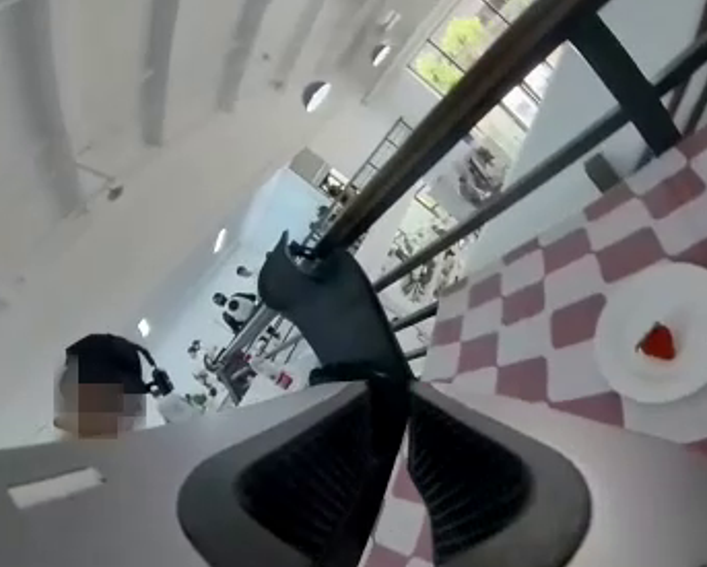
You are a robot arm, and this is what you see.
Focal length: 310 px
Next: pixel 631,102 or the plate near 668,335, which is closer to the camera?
the plate near 668,335
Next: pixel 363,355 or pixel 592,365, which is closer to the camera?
pixel 592,365
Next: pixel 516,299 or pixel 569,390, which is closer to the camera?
pixel 569,390
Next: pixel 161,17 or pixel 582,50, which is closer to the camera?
pixel 582,50
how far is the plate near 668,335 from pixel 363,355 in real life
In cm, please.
roughly 65.5cm
